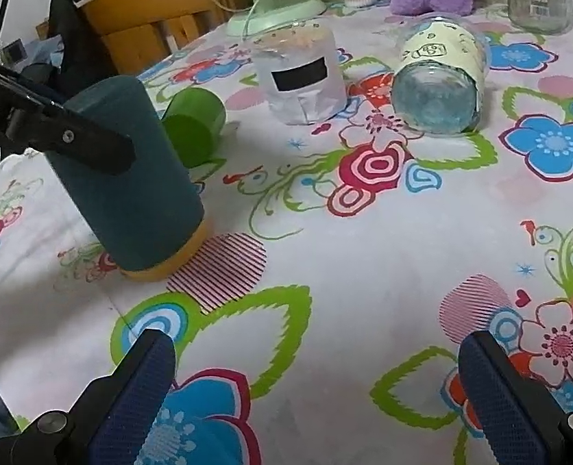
### Out of pixel (356, 121) and the floral tablecloth at (388, 250), which one is the farther away? Reply in plain English.
Pixel (356, 121) sits farther back.

### Out of pixel (460, 258) and pixel (406, 48), which one is the farther away? Reply in plain English.
Pixel (406, 48) sits farther back.

### Out of pixel (422, 182) and pixel (283, 72), which one is the farther away? Reply in plain English.
Pixel (283, 72) sits farther back.

### Less than 9.8 centimetres between the lens and pixel (5, 395)?
No

### Pixel (441, 252) — depth (centimetres)? Reply in plain English.
I'd estimate 20.4 centimetres.

### Calculate the distance from pixel (460, 258) to the floral tablecloth at (388, 250). (in centimetres) Reply in plain English.
Close to 3.8 centimetres.

